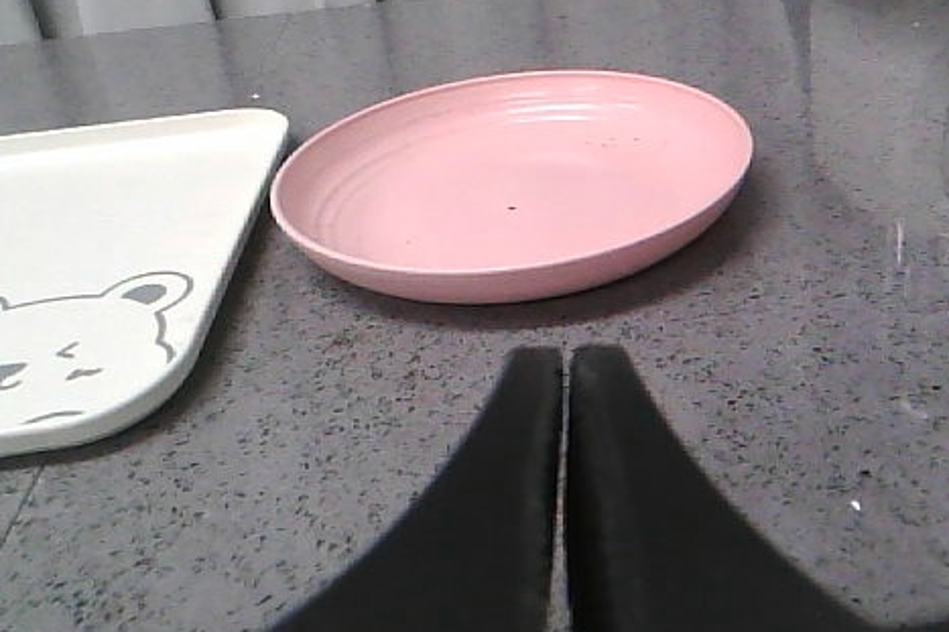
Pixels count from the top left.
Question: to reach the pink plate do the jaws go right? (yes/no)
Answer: no

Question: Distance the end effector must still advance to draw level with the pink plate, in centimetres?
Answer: 30.9cm

